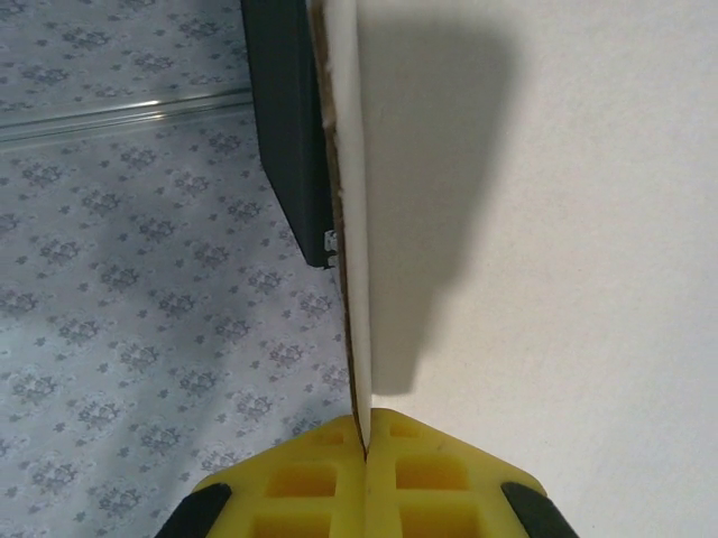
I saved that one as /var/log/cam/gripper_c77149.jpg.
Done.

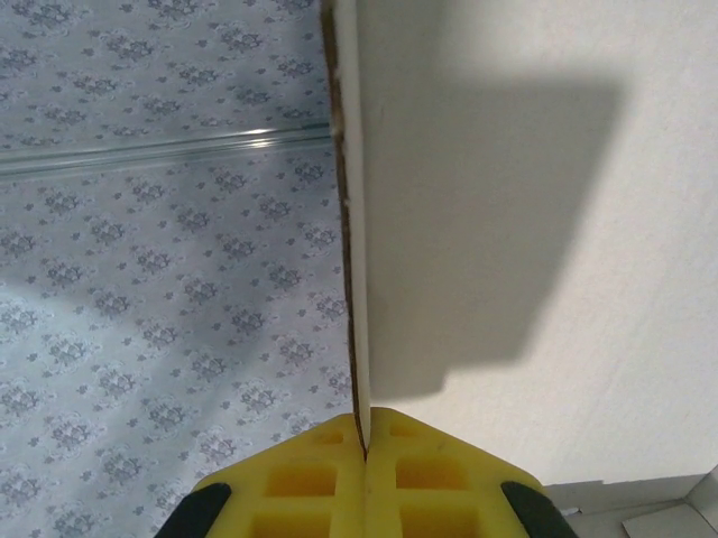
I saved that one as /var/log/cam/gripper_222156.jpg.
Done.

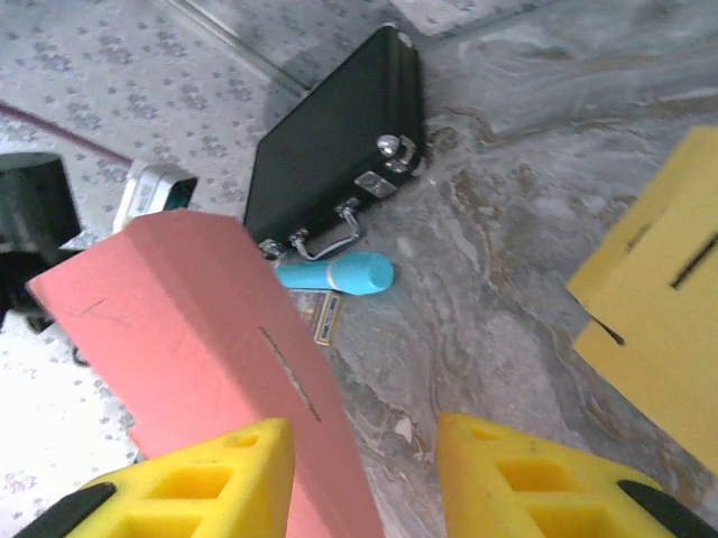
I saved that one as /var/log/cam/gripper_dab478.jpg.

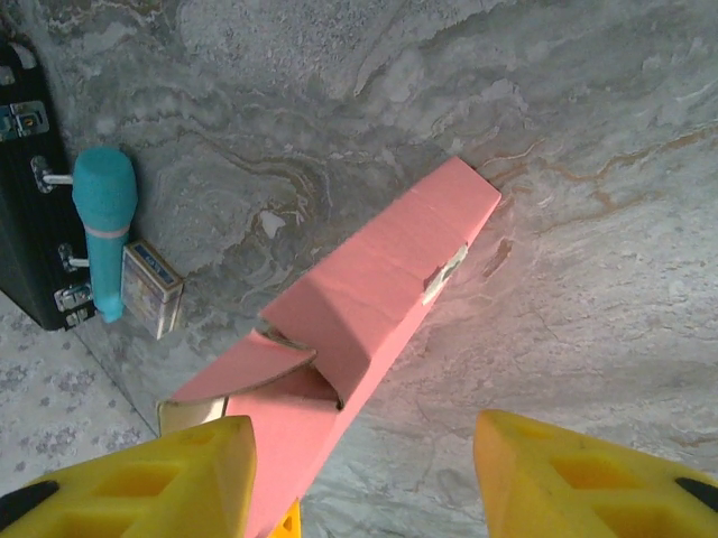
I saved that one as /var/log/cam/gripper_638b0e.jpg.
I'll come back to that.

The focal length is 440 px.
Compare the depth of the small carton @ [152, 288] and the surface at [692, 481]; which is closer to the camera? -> Measured from the camera, the closer of the small carton @ [152, 288] and the surface at [692, 481] is the surface at [692, 481].
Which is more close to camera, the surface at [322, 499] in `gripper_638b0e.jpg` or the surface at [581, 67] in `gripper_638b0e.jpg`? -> Of the surface at [322, 499] in `gripper_638b0e.jpg` and the surface at [581, 67] in `gripper_638b0e.jpg`, nearest the camera position is the surface at [581, 67] in `gripper_638b0e.jpg`.
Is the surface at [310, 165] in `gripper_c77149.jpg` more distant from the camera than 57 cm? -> no
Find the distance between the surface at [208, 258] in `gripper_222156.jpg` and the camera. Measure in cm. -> The surface at [208, 258] in `gripper_222156.jpg` lies at roughly 68.3 cm from the camera.
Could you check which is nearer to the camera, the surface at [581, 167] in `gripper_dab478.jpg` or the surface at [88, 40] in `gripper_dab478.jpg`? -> Looking at the surface at [581, 167] in `gripper_dab478.jpg` and the surface at [88, 40] in `gripper_dab478.jpg`, the camera sits closer to the surface at [581, 167] in `gripper_dab478.jpg`.
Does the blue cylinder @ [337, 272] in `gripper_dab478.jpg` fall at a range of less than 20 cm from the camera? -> no
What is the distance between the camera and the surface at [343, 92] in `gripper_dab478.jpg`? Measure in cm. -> In camera coordinates, the surface at [343, 92] in `gripper_dab478.jpg` has a depth of 53.3 cm.
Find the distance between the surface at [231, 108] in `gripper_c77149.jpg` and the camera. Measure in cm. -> The camera is separated from the surface at [231, 108] in `gripper_c77149.jpg` by 70.6 cm.
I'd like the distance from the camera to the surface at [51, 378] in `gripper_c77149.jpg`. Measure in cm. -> The surface at [51, 378] in `gripper_c77149.jpg` appears at a camera distance of 57.5 cm.
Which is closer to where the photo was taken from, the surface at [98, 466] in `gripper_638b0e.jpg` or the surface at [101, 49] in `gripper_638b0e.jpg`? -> Of the surface at [98, 466] in `gripper_638b0e.jpg` and the surface at [101, 49] in `gripper_638b0e.jpg`, nearest the camera position is the surface at [98, 466] in `gripper_638b0e.jpg`.
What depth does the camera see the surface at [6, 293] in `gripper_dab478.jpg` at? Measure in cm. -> The surface at [6, 293] in `gripper_dab478.jpg` appears at a camera distance of 32.3 cm.
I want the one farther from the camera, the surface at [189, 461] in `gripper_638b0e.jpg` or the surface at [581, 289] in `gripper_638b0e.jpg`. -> From the camera's viewpoint, the farther of the surface at [189, 461] in `gripper_638b0e.jpg` and the surface at [581, 289] in `gripper_638b0e.jpg` is the surface at [581, 289] in `gripper_638b0e.jpg`.
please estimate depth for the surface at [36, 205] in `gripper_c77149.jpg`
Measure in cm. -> Relative to the camera, the surface at [36, 205] in `gripper_c77149.jpg` sits at a depth of 61.0 cm.
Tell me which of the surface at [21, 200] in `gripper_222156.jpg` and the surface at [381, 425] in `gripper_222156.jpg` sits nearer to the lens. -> Of the surface at [21, 200] in `gripper_222156.jpg` and the surface at [381, 425] in `gripper_222156.jpg`, the camera is closer to the surface at [381, 425] in `gripper_222156.jpg`.
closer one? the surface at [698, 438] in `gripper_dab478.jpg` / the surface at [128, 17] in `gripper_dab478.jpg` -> The nearer to the camera, of the surface at [698, 438] in `gripper_dab478.jpg` and the surface at [128, 17] in `gripper_dab478.jpg`, is the surface at [698, 438] in `gripper_dab478.jpg`.
